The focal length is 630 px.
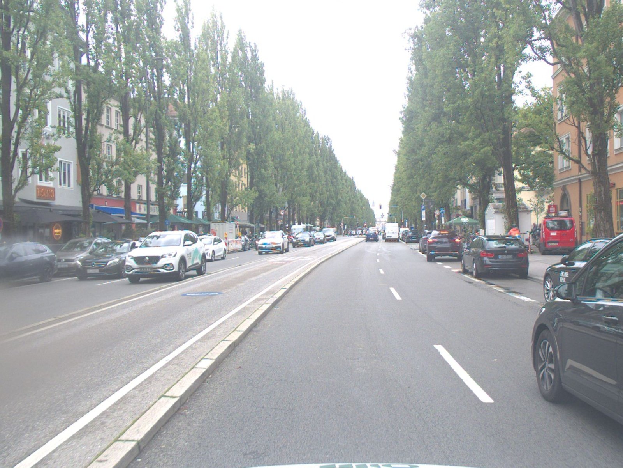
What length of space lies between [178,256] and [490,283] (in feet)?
34.0

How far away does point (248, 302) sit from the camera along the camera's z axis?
42.0 feet

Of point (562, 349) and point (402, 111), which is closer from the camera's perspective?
point (562, 349)

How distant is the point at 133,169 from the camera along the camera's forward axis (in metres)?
39.9

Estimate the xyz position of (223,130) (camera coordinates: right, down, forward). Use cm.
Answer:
(-928, -1038, 6648)

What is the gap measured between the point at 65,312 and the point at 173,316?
368cm

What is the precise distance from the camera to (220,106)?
217 ft

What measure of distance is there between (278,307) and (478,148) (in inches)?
1105

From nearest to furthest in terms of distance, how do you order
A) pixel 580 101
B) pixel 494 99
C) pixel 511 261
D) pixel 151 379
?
pixel 151 379, pixel 511 261, pixel 580 101, pixel 494 99

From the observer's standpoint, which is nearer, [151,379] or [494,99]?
[151,379]

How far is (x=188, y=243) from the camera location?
2281 centimetres

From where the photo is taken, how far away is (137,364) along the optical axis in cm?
716

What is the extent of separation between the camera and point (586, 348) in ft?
16.0

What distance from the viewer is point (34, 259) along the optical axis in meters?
22.9

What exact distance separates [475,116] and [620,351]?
34302 millimetres

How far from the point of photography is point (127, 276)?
24695mm

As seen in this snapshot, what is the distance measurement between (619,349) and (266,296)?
10068 millimetres

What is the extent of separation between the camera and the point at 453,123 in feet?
138

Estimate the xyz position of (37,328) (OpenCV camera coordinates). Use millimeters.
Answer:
(-4479, 1477, 10499)

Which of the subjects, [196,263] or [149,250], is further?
[196,263]

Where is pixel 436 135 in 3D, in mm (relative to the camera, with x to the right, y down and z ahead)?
(8496, -6398, 42373)

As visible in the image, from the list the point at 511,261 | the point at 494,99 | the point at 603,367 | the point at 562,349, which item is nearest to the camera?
the point at 603,367

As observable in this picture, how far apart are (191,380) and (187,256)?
16.4m
